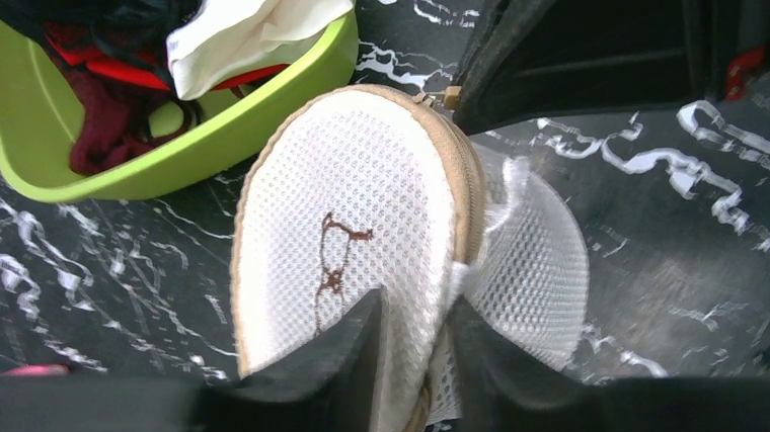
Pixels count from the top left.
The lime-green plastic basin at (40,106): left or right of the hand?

Left.

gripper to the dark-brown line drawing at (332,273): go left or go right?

Left.

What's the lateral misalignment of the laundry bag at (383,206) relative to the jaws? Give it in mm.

Left 11 mm.

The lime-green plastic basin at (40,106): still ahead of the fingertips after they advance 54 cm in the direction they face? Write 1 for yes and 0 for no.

0

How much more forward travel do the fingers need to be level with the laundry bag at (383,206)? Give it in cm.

Approx. 2.6 cm.

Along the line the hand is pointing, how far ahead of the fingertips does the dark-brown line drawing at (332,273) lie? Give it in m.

Approx. 0.019 m.

